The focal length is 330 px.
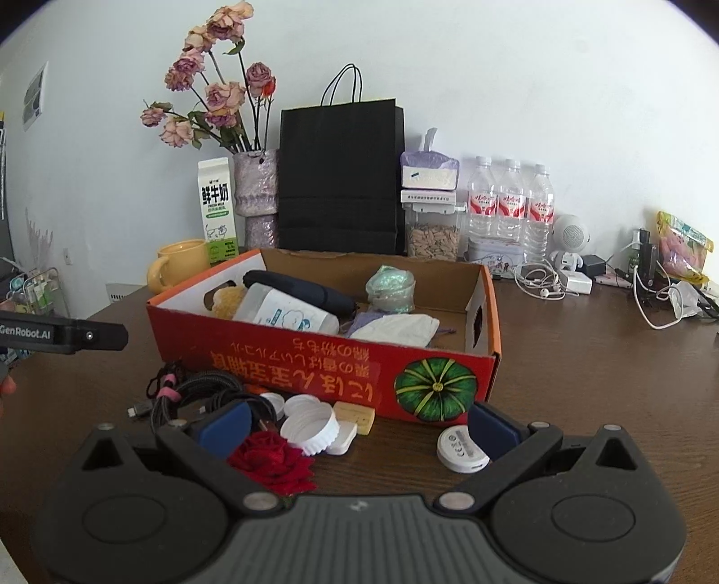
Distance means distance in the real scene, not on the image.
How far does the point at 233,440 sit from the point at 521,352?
0.33 meters

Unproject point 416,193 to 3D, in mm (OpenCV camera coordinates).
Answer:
(98, -228, 548)

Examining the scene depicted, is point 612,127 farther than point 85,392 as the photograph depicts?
Yes

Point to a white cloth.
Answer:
(400, 328)

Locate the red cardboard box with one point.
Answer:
[324, 364]

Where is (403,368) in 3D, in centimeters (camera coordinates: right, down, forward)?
(3.0, 3.1, 22.9)

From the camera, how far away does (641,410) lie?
0.24 meters

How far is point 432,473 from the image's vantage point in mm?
207

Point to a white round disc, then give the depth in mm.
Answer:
(461, 454), 209 mm

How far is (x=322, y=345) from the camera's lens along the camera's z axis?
24.0 cm

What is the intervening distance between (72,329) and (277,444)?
0.510 ft

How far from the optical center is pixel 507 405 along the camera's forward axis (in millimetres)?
269

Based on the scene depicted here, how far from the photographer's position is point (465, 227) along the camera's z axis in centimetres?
63.8

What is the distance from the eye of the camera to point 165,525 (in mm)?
43

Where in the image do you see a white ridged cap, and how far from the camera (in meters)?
[310, 425], 0.222 meters

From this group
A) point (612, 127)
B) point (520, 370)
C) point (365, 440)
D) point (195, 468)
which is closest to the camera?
point (195, 468)

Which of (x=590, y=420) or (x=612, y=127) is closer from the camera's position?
(x=590, y=420)

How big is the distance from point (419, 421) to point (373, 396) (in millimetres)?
42

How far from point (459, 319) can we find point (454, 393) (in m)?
0.21

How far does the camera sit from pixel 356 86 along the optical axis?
605 mm

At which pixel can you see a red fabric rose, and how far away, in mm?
[274, 463], 184 mm

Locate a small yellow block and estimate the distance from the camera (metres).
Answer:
(357,416), 0.246 metres

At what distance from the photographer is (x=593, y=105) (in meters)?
0.48
